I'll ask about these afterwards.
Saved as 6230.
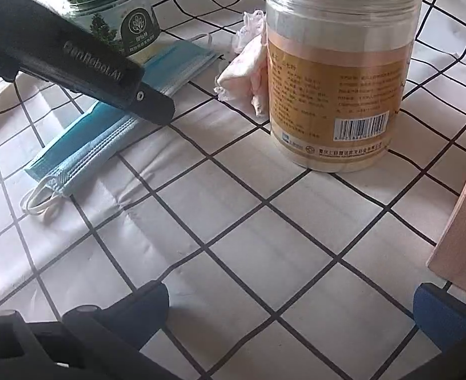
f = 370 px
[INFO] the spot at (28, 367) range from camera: 5.8 centimetres
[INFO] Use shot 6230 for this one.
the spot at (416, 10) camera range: 13.5 centimetres
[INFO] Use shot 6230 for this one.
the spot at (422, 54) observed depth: 28.1 centimetres
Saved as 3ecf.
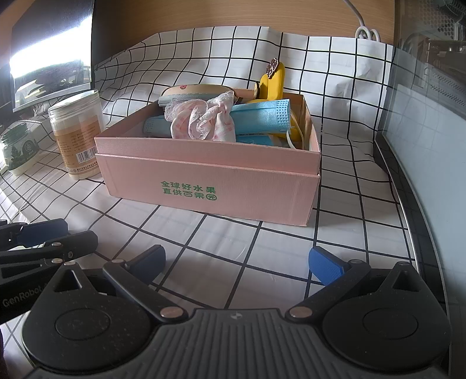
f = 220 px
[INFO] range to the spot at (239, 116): 19.2 centimetres
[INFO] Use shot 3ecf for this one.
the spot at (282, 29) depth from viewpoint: 30.5 centimetres
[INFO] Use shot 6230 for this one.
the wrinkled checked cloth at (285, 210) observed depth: 18.2 centimetres
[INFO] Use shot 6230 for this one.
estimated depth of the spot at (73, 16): 26.2 centimetres
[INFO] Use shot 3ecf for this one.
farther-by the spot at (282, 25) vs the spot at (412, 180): 14.8 centimetres
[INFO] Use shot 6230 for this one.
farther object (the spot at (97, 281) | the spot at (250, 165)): The spot at (250, 165)
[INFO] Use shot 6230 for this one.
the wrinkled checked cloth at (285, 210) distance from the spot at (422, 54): 21.4 centimetres
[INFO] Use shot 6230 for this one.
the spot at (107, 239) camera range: 18.2 centimetres
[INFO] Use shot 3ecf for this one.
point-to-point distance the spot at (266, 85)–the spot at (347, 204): 17.3 centimetres
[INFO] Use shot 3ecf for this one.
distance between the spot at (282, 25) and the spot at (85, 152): 36.9 centimetres
